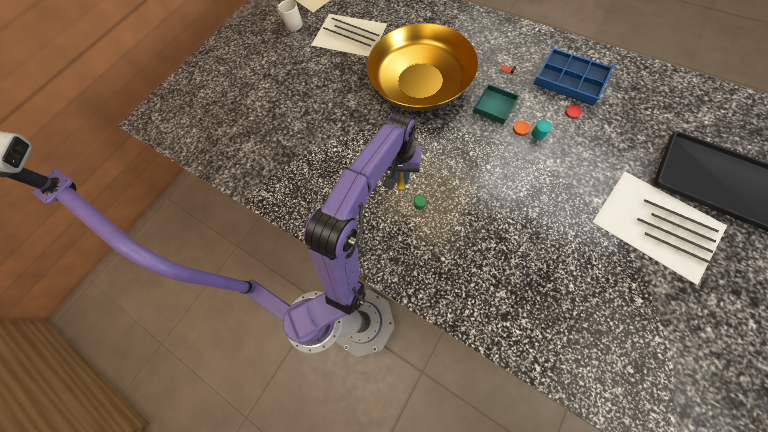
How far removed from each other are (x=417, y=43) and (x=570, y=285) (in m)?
1.030

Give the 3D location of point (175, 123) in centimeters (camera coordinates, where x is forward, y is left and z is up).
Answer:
(114.6, 83.6, 37.1)

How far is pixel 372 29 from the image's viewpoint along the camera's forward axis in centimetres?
123.9

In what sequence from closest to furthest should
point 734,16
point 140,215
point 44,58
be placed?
point 44,58, point 140,215, point 734,16

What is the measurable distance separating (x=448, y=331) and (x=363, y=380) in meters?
1.060

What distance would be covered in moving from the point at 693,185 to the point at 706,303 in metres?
0.360

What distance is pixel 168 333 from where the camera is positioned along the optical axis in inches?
70.68

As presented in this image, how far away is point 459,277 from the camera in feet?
2.795

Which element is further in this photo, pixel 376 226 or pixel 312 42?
pixel 312 42

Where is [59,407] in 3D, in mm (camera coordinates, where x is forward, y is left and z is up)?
(1409, 1599, -943)

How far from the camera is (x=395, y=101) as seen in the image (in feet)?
3.225

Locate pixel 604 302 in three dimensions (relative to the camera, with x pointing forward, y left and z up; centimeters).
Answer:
(79.7, -61.5, -24.1)

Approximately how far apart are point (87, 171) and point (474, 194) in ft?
7.205

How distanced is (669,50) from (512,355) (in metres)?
2.933

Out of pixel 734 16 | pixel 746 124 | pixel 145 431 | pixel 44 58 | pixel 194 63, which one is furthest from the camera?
pixel 734 16

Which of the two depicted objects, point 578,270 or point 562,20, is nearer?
point 578,270

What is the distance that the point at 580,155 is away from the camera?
3.144 feet

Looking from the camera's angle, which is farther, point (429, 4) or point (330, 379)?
point (330, 379)

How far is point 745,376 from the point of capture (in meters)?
0.714

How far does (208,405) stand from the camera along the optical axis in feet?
5.372

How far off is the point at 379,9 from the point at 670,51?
2.490 metres

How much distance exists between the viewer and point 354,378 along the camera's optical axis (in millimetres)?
1626

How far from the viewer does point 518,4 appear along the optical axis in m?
2.554
